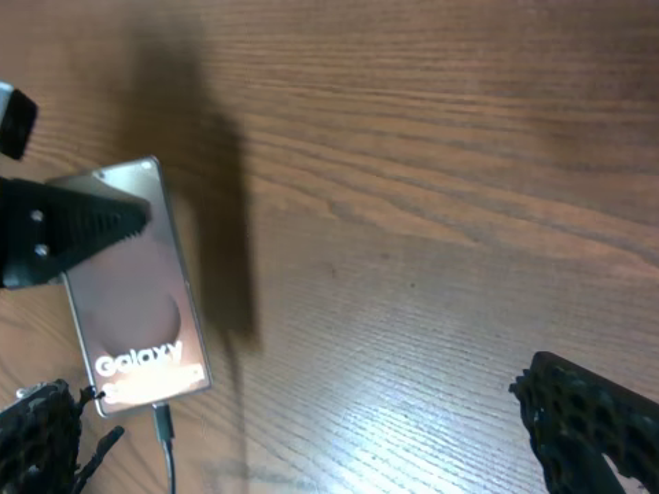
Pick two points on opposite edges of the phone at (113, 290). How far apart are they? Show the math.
Actual size ~ 7.8 cm
Opposite edges: (70, 301), (186, 272)
Size in the image = sqrt((186 - 70)**2 + (301 - 272)**2) = 120 px
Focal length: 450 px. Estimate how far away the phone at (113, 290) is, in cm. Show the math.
Depth = focal length * actual size / size in the image = 450 * 7.8 / 120 = 29.2 cm
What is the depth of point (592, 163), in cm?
23.6
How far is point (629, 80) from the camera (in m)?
0.230
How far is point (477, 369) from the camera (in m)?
0.257
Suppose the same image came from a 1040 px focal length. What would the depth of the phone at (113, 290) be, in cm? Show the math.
Depth = focal length * actual size / size in the image = 1040 * 7.8 / 120 = 67.6 cm
